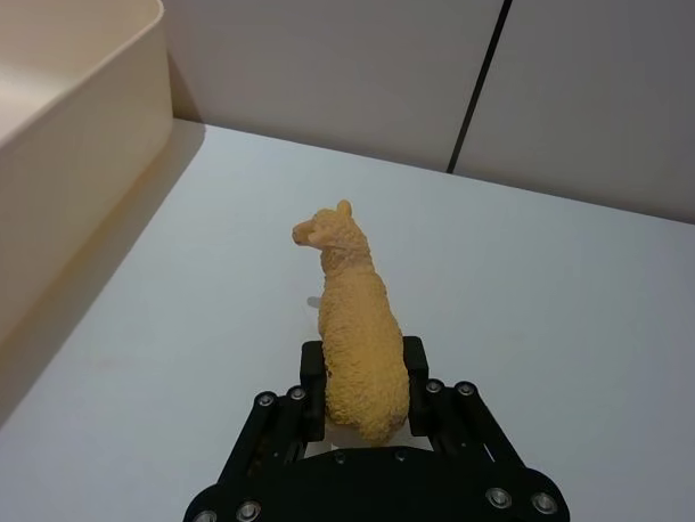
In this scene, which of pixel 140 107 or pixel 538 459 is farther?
pixel 140 107

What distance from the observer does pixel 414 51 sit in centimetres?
24.6

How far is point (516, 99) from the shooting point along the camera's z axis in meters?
0.253

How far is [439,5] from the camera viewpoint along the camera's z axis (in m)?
0.225

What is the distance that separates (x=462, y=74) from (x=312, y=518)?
0.233 metres

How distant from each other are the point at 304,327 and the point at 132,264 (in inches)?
3.53

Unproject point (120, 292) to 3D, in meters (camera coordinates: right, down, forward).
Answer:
(-0.105, 0.014, 0.207)

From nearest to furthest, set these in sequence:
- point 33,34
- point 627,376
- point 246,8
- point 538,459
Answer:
point 538,459 → point 627,376 → point 246,8 → point 33,34

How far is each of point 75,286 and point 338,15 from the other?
0.626ft

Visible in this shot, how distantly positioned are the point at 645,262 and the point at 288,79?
0.238m

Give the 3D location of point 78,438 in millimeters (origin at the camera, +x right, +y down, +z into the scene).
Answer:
(-100, 66, 166)

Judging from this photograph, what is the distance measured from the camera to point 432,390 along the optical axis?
5.91 inches

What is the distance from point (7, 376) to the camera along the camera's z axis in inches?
6.98

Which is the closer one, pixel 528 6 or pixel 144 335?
pixel 144 335

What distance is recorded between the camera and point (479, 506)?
0.097 metres

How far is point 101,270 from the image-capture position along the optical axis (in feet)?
0.700

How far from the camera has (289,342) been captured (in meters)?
0.202
